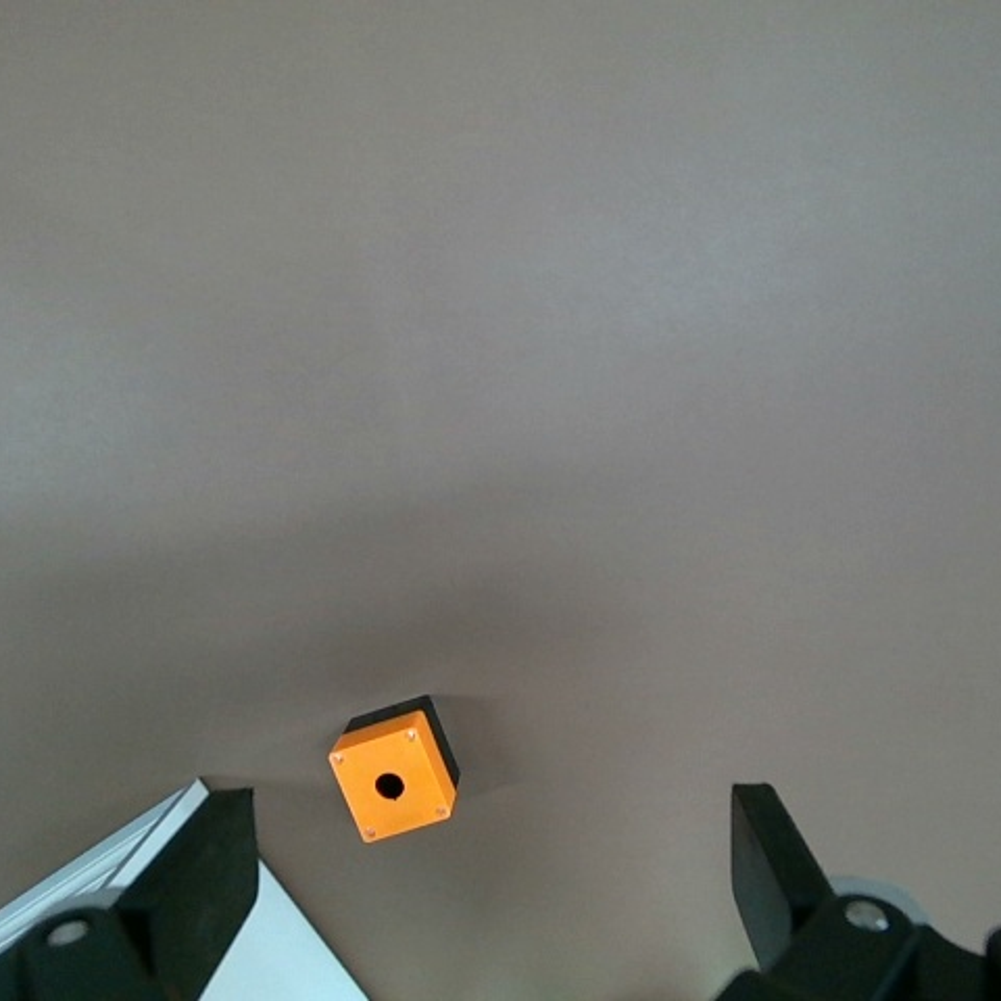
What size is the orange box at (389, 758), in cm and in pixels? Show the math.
Physical span: about 8.9 cm
Opposite edges: (376, 718), (414, 831)
Apparent span = sqrt((414 - 376)^2 + (831 - 718)^2) = 119 px
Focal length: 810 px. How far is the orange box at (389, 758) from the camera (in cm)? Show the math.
Depth = focal length * physical span / apparent span = 810 * 8.9 / 119 = 60.6 cm
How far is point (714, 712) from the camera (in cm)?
64.9
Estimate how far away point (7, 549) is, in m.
0.645
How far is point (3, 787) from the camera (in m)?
0.678
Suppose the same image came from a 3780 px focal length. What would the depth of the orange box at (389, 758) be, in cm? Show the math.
Depth = focal length * physical span / apparent span = 3780 * 8.9 / 119 = 282.7 cm
